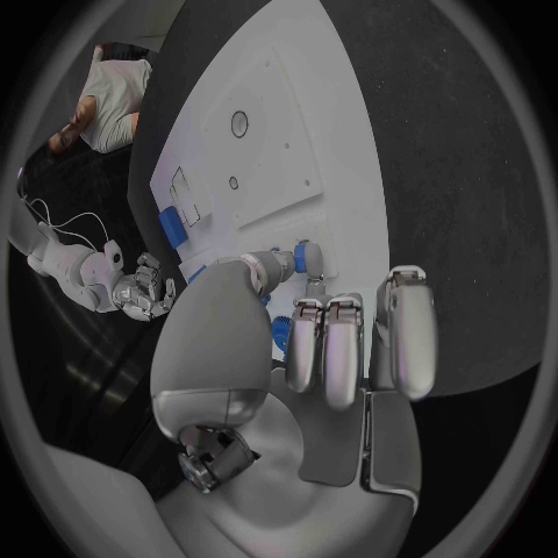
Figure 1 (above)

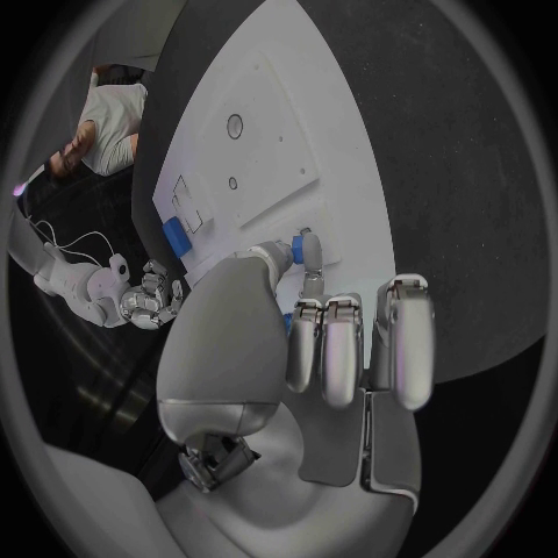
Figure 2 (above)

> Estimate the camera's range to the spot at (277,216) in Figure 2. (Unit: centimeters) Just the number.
16.3
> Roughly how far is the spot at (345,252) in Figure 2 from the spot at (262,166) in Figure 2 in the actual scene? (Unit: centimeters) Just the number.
10.5
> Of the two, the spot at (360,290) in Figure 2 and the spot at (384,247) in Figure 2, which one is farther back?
spot at (360,290) in Figure 2
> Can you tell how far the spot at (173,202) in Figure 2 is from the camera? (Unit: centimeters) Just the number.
21.7
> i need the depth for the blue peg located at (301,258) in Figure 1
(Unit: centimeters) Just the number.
13.5
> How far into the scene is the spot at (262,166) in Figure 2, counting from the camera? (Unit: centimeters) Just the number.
13.6
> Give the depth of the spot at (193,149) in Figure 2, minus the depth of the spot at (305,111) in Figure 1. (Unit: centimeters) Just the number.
7.1
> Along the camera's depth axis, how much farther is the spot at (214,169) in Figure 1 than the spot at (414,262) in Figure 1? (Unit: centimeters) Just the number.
4.2
